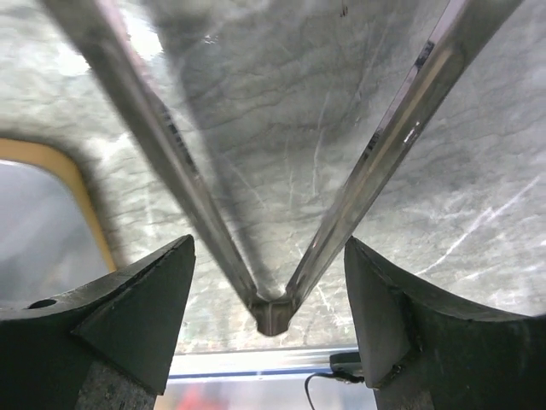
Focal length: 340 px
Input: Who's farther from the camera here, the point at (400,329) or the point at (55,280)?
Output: The point at (55,280).
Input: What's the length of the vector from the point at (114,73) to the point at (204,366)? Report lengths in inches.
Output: 13.4 in.
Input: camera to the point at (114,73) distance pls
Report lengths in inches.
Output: 3.5 in.
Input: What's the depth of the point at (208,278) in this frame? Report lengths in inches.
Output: 8.1 in.
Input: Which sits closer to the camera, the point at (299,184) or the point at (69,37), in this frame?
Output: The point at (69,37).
